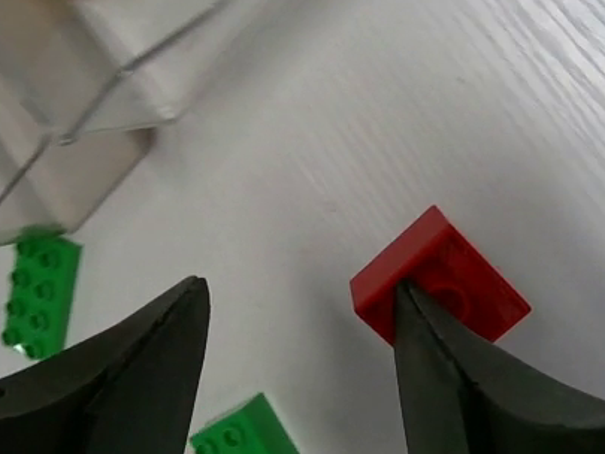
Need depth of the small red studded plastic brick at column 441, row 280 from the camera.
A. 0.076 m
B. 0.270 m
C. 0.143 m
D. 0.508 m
C.
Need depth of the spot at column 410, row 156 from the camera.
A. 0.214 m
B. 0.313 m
A.
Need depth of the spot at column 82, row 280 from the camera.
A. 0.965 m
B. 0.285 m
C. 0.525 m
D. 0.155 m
B.
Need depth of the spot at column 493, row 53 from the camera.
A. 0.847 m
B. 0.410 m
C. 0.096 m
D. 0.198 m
D.
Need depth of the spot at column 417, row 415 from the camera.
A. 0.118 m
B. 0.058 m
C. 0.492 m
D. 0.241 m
A.
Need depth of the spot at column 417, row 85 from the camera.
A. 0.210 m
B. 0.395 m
A.
